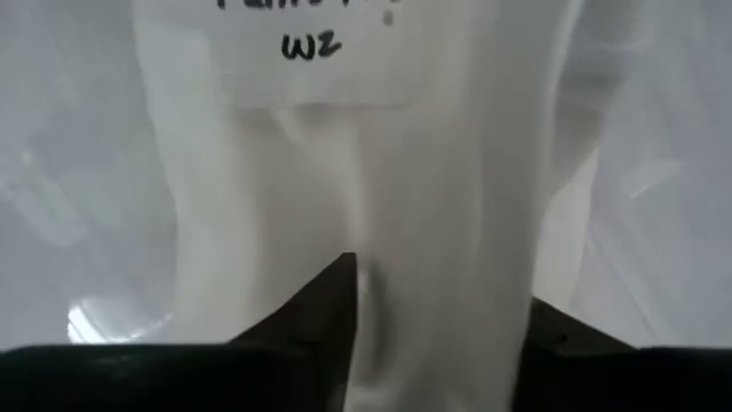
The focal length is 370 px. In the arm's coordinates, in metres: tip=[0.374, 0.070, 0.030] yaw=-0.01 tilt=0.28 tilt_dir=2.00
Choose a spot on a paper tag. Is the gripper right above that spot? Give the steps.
Paper tag: pixel (305, 52)
Spot straight below the gripper: (409, 251)
Offset right in the image ≈ -0.036 m
Offset up in the image ≈ 0.070 m
Image right, in the arm's axes = (cos(yaw), sin(yaw)) = (cos(-0.01), sin(-0.01)) = (1.000, -0.010)
Image up, in the arm's axes = (-sin(yaw), cos(yaw)) = (0.010, 1.000)
Move = offset right × image right + offset up × image up = -0.036 × (1.000, -0.010) + 0.070 × (0.010, 1.000) = (-0.035, 0.070) m
Goal = tip + move = (0.374, 0.070) + (-0.035, 0.070) = (0.339, 0.140) m
Distance to move = √((-0.035)² + 0.070²) = 0.078 m
Lined up (within 0.02 m)? 0.078 ≥ 0.02, so no
